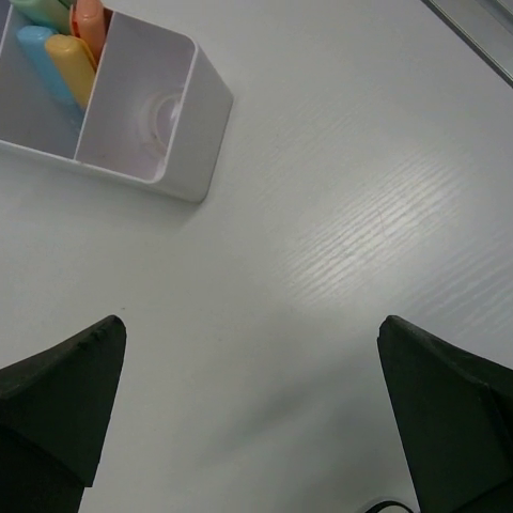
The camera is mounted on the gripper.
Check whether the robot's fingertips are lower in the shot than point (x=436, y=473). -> No.
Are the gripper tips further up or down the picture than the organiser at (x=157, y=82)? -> The gripper tips are further down in the picture.
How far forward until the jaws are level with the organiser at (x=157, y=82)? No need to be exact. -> 8in along the approach axis.
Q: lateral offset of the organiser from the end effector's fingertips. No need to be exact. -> 3in left, approximately.
